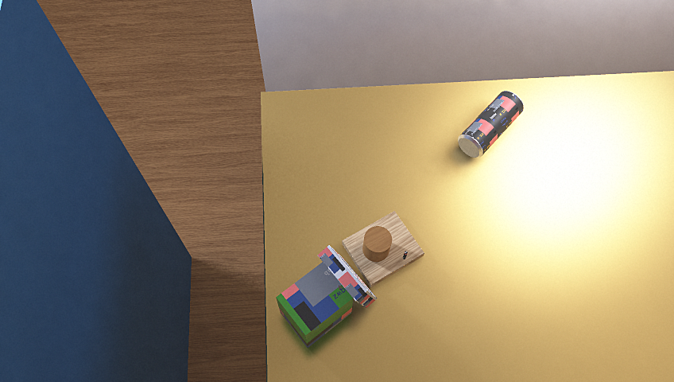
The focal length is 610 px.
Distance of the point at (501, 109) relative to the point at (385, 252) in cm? 34.5
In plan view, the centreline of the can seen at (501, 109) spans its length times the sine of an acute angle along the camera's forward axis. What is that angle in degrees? 48
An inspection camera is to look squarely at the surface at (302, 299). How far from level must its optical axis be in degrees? 90
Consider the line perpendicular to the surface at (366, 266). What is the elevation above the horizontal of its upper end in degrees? 90
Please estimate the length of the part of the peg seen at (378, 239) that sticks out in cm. 4.6
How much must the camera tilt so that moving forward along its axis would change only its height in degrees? 26
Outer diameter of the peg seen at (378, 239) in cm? 4.4
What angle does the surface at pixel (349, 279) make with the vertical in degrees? 75
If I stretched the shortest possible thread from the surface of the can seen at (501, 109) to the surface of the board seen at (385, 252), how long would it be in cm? 17.7
